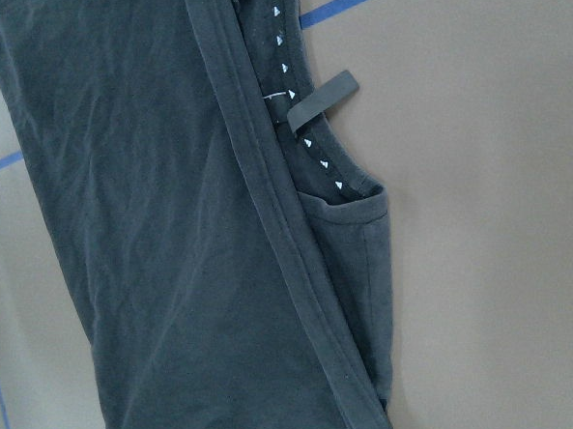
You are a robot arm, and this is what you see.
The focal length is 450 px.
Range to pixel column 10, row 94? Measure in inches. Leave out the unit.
18.2
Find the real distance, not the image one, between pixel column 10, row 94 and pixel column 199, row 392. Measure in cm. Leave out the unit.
35.6
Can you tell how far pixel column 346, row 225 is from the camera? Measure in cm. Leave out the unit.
30.8
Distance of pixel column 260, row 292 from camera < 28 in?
Yes
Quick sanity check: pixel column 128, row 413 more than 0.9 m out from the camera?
No
